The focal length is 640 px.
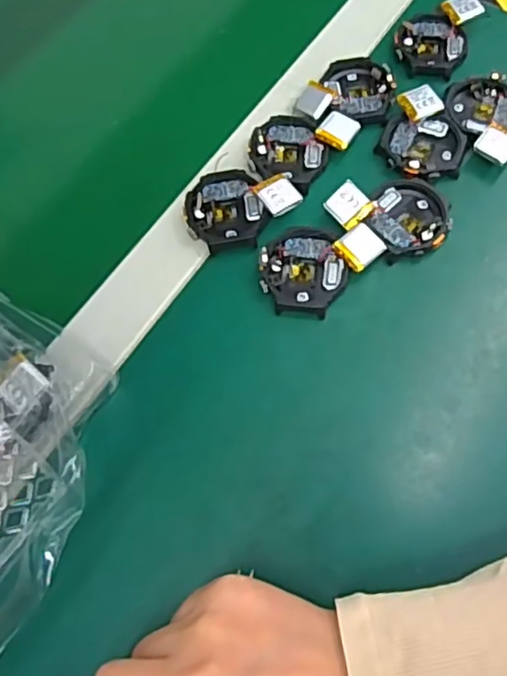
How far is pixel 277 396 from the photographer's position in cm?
33.8

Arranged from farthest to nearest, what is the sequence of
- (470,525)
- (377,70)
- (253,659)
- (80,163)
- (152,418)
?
(80,163) > (377,70) > (152,418) > (470,525) > (253,659)

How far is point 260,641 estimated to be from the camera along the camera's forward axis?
248 millimetres

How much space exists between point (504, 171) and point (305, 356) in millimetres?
172

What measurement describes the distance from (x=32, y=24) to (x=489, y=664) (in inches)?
32.29

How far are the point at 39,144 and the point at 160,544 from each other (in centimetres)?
62.6

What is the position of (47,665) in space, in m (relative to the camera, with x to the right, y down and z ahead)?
(-0.086, 0.138, 0.301)

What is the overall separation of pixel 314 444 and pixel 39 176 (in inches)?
24.04

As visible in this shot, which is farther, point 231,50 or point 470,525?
point 231,50

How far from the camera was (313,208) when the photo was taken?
1.198 feet

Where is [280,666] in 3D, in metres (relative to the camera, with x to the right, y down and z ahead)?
(0.011, 0.117, 0.245)

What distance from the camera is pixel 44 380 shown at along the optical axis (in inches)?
12.82

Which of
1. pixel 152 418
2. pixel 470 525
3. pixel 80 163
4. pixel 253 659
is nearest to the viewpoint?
pixel 253 659

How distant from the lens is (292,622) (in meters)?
0.259

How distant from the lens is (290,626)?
257mm

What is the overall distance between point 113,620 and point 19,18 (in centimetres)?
72.7

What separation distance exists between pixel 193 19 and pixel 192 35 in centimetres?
2.2

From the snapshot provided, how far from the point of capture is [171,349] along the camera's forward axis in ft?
1.169

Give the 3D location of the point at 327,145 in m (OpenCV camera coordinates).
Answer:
(0.045, -0.118, 0.384)

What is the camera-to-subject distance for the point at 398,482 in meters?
0.315

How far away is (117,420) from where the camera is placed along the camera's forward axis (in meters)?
0.342

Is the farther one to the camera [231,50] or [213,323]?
[231,50]

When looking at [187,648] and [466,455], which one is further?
[466,455]
